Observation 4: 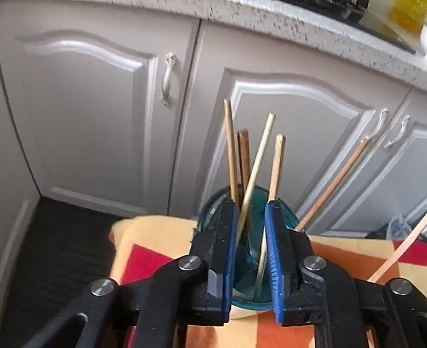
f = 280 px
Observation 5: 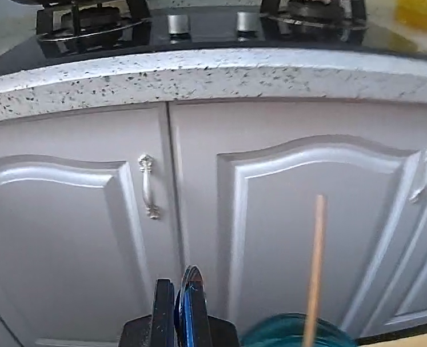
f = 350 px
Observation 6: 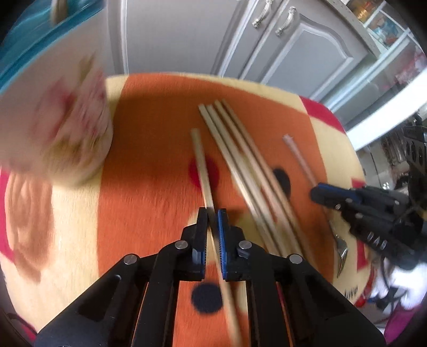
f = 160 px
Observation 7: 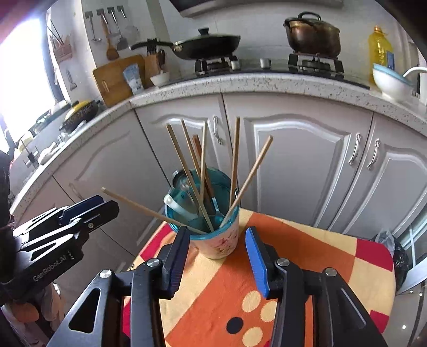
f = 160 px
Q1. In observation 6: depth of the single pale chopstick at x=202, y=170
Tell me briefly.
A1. Maybe 139 millimeters.

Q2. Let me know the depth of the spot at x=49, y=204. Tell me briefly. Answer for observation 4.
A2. Looks like 864 millimeters.

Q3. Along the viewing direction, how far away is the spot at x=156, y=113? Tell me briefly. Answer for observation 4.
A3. 551 millimeters.

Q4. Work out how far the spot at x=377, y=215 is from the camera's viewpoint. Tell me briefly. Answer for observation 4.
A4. Somewhere near 821 millimeters.

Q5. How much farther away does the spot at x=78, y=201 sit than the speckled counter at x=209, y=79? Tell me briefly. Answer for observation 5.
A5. Around 105 millimeters deeper.

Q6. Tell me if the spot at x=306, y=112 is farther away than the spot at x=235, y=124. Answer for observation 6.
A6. Yes.

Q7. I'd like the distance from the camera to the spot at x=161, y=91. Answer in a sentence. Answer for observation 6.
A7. The depth is 157 millimeters.

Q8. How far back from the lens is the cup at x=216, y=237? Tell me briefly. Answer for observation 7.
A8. Roughly 227 millimeters.

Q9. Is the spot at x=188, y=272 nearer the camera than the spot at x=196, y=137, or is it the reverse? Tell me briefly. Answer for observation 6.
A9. the spot at x=188, y=272

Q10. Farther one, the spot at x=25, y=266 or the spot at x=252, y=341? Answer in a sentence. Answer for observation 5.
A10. The spot at x=25, y=266 is the more distant one.

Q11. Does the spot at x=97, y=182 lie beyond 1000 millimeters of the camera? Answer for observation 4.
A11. No.

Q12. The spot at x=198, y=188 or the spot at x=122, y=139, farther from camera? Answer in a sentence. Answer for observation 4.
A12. The spot at x=198, y=188 is more distant.

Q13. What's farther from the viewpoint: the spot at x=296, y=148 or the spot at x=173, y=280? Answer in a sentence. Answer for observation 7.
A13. The spot at x=296, y=148 is the more distant one.

